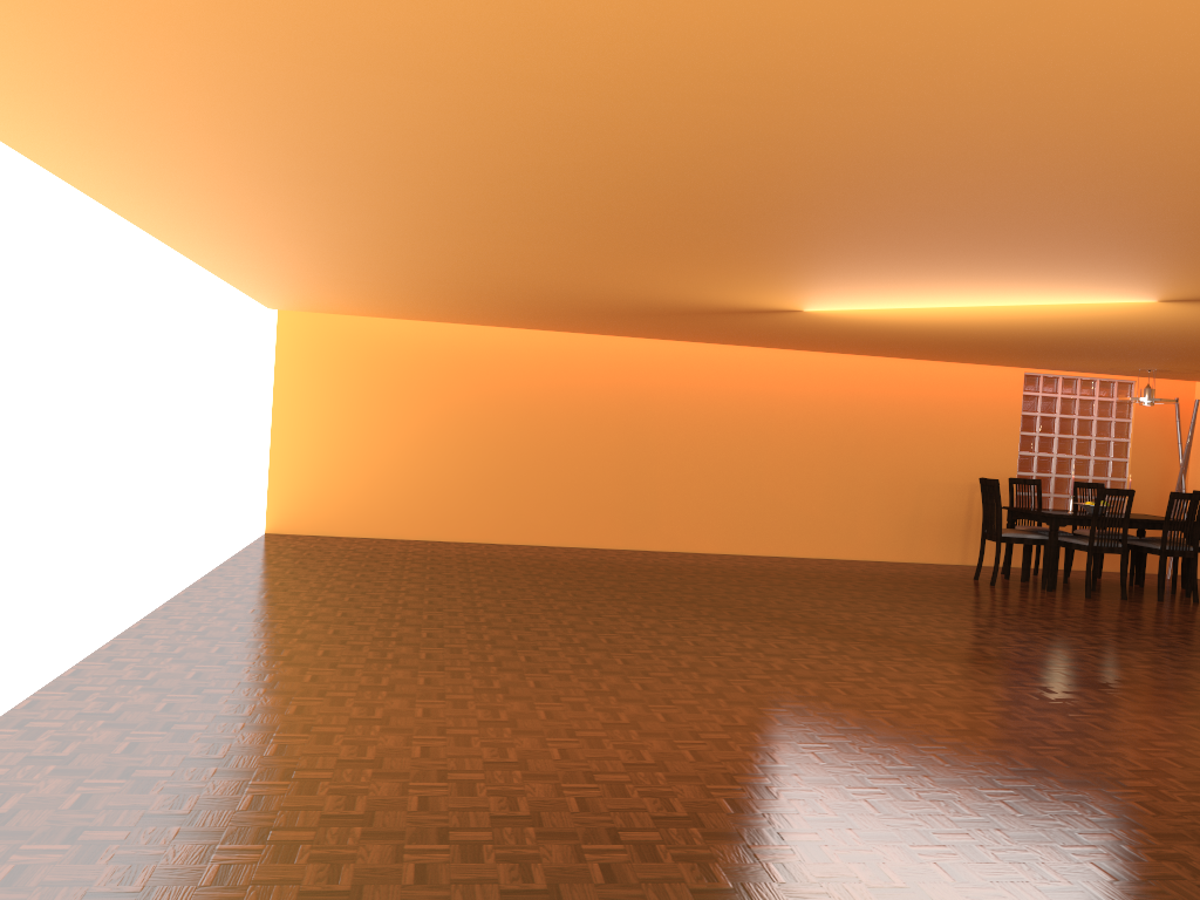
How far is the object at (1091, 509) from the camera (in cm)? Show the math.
Opposite edges: (1071, 513), (1115, 508)
Real size: about 33.9 cm
Size in pixels = sqrt((1115 - 1071)^2 + (513 - 508)^2) = 44 px
Focal length: about 1040 px
Distance = focal length * real size / size in pixels = 1040 * 33.9 / 44 = 801.3 cm
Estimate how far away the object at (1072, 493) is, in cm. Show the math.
Opposite edges: (1072, 477), (1072, 513)
Real size: about 27.2 cm
Size in pixels = 513 - 477 = 36 px
Distance = focal length * real size / size in pixels = 1040 * 27.2 / 36 = 785.8 cm
